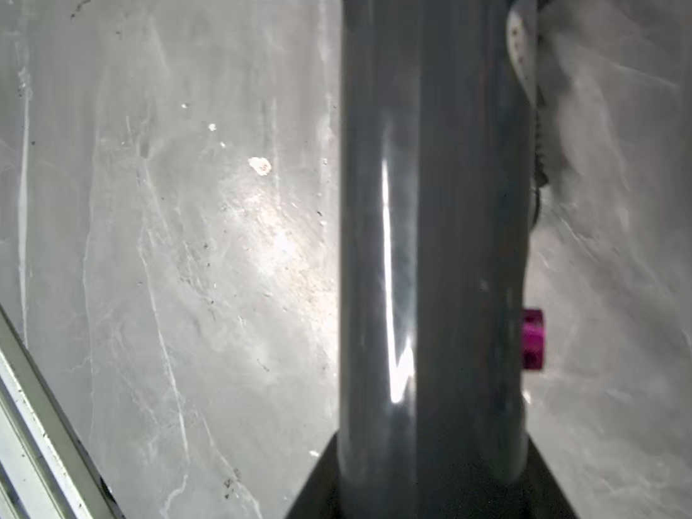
Query: Say which is nearer to the lens: point (353, 491) or point (589, 507).
Result: point (353, 491)
Query: How far away does point (549, 360) sit from the point where this was shot?
Result: 0.193 m
Query: Which lies at a shorter distance from the camera: point (28, 346) or point (574, 74)?
Result: point (574, 74)
